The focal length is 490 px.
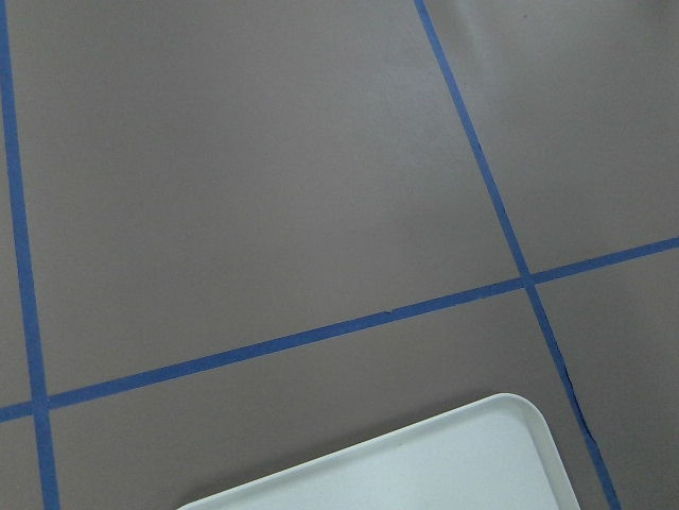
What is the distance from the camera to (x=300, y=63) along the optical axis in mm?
472

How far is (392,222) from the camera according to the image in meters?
0.44

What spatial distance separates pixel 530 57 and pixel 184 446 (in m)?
0.50

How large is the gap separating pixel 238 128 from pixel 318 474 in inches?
11.61

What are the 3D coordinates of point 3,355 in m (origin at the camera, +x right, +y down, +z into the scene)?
(-0.241, 0.070, 0.352)

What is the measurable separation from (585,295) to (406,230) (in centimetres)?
17.4

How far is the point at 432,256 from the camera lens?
1.425ft

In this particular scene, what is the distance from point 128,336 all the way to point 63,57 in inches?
10.08

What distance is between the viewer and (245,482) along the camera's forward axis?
0.35 metres

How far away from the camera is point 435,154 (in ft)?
1.53

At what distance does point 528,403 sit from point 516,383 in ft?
0.07

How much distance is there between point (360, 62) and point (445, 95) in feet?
0.29

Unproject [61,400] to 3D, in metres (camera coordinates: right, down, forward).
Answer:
(-0.198, 0.101, 0.350)

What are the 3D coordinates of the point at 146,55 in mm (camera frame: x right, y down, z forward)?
(-175, -183, 446)

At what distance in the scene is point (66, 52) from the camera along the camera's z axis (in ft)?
1.42

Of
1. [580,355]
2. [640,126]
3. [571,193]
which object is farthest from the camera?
[640,126]

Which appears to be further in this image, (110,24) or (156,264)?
(110,24)

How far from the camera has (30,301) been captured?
0.37 meters

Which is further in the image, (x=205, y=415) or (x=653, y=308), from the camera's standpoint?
(x=653, y=308)

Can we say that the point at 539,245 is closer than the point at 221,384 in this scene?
No

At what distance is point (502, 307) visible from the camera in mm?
431

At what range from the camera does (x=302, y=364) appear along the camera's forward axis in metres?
0.39

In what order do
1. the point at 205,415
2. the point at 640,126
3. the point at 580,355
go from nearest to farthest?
the point at 205,415, the point at 580,355, the point at 640,126
